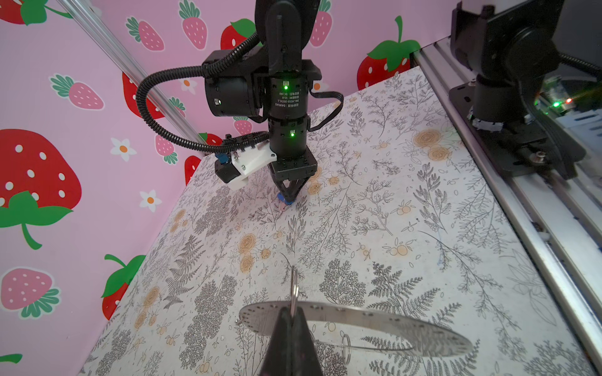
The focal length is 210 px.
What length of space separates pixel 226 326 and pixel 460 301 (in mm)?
296

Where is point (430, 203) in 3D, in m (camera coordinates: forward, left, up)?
(0.279, -0.183, -0.007)

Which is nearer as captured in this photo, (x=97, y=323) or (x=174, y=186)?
(x=97, y=323)

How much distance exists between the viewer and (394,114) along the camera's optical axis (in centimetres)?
41.9

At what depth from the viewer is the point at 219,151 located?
11.45 inches

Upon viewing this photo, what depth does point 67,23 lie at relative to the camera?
0.53 m

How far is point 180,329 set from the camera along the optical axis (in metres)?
0.35

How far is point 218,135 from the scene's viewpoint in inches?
30.69

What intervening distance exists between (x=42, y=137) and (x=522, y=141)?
844 millimetres

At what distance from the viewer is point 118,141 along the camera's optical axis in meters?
0.58

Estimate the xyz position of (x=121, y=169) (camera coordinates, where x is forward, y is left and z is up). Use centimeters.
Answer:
(57.1, 46.2, 7.2)

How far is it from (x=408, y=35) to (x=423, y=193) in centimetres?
41.1

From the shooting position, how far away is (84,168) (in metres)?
0.50

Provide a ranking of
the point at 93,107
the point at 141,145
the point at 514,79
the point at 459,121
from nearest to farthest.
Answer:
the point at 514,79
the point at 459,121
the point at 93,107
the point at 141,145

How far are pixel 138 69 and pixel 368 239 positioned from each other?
2.555 feet

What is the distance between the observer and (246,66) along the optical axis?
242 mm

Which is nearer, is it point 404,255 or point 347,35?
point 404,255

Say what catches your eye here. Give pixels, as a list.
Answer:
- keyring (364, 320)
- keys (281, 197)
